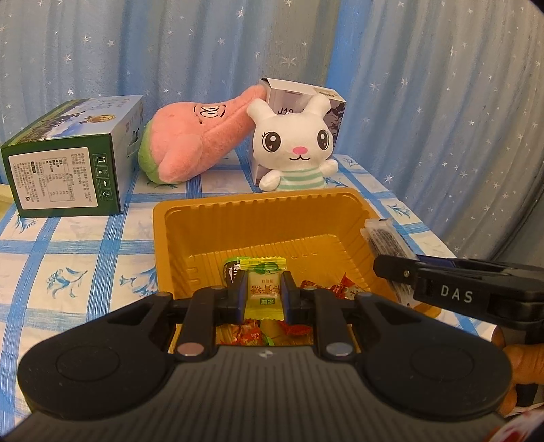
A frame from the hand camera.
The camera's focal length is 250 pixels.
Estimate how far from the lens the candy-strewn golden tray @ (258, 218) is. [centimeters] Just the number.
30.5
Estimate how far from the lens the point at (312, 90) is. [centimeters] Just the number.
38.8
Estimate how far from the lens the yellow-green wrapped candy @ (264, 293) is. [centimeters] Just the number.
13.7
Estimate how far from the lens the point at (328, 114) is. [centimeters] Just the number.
39.6
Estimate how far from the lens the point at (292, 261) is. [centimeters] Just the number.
31.9
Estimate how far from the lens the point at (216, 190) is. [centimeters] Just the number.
43.3
